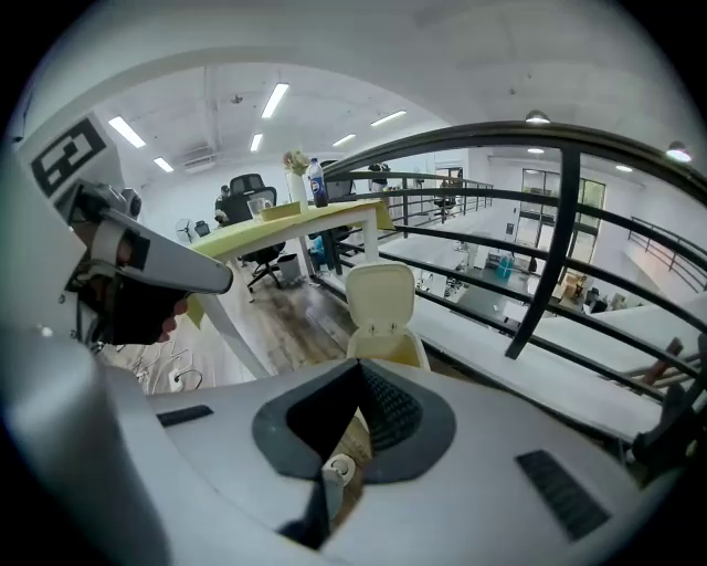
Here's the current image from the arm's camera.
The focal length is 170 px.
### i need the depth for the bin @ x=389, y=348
55.6cm.

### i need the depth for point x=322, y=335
105.2cm.

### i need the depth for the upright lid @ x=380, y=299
45.6cm.

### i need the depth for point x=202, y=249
36.5cm.

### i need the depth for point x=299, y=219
51.2cm.

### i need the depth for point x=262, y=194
133.1cm.

